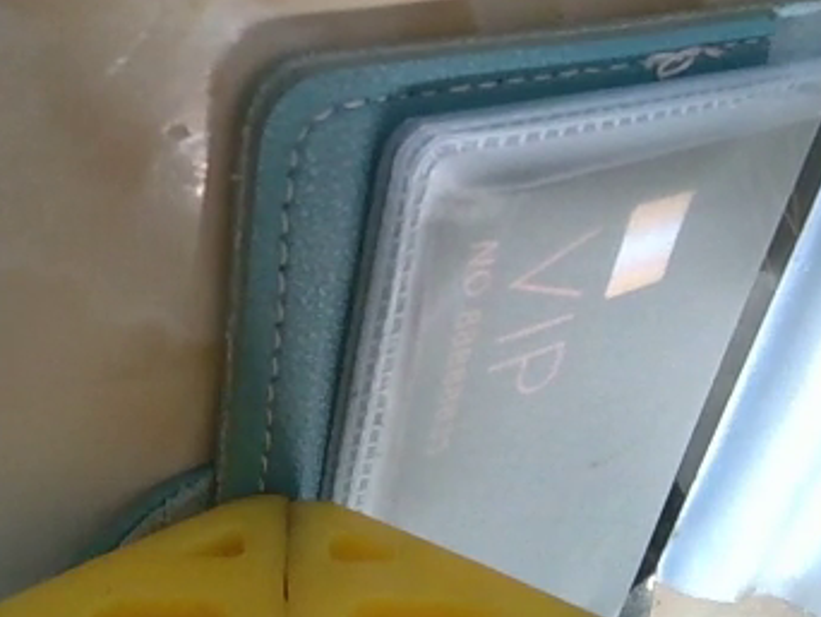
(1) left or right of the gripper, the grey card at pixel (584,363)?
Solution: Right.
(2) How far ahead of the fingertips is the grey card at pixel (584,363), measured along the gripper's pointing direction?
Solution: About 1.2 centimetres.
